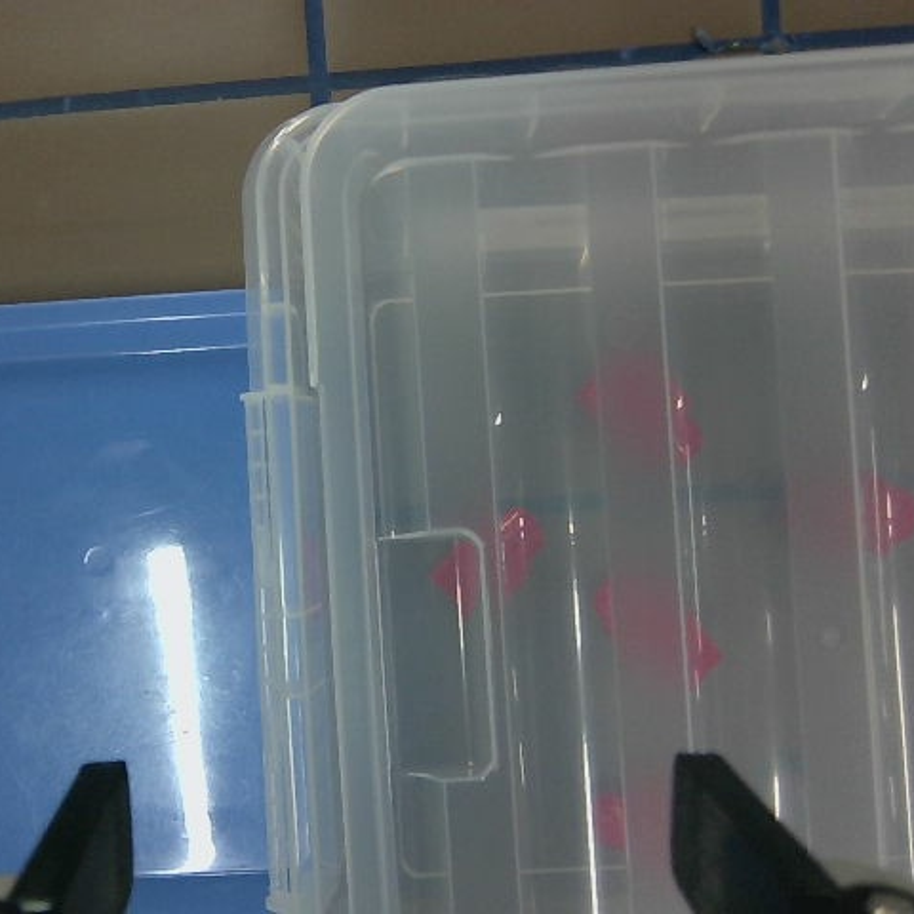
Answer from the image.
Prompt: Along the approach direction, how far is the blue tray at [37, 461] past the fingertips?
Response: 326 millimeters ahead.

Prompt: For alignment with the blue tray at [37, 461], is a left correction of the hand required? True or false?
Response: True

